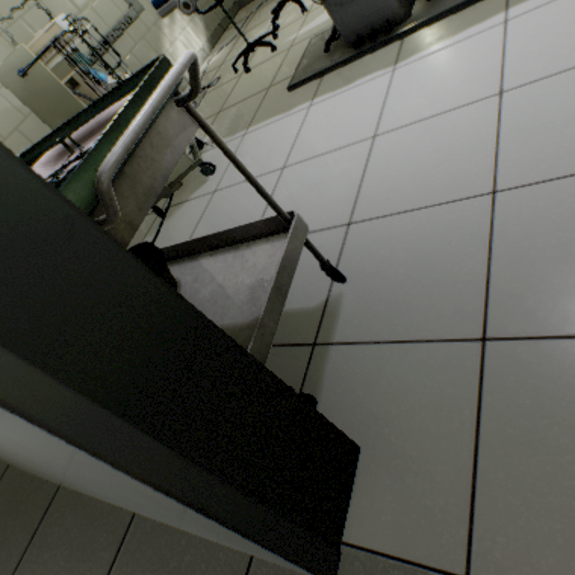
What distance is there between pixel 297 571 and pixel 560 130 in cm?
139

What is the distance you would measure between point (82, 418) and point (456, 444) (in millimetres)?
803

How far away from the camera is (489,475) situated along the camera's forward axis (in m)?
1.06

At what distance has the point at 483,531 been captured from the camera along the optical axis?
101 cm

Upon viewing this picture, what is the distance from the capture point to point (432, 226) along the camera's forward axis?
1.55 meters

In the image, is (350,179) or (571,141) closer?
(571,141)

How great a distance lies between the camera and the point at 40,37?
2.19 metres

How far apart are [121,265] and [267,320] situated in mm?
555

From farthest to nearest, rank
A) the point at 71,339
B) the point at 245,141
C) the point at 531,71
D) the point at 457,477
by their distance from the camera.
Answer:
the point at 245,141, the point at 531,71, the point at 457,477, the point at 71,339

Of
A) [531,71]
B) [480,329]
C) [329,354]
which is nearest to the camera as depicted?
[480,329]

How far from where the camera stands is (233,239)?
5.48ft

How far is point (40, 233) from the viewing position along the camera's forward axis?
66 cm

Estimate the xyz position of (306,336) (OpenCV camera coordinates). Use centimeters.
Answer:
(5, 15, 158)

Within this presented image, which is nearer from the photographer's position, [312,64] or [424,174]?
[424,174]

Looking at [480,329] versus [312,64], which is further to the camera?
[312,64]

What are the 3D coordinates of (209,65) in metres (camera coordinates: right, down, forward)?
(-0.78, -2.20, 4.53)

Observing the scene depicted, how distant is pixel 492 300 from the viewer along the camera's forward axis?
1.28m

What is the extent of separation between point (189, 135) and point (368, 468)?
3.00ft

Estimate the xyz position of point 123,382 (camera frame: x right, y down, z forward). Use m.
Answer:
(-0.26, 0.14, 0.75)

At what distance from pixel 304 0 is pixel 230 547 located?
410 cm

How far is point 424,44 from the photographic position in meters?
2.27

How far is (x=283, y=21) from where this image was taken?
3923mm

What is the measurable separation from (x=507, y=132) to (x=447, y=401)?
36.8 inches
